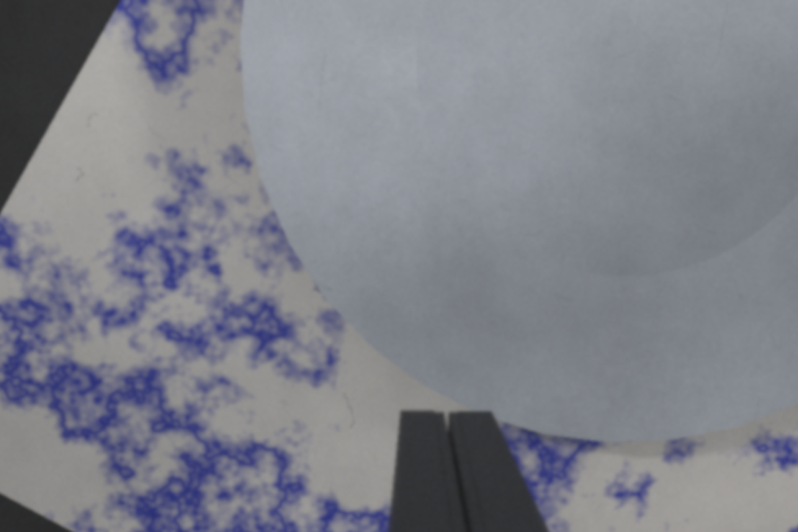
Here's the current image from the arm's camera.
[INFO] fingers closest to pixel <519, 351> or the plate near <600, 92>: Pixel <519, 351>
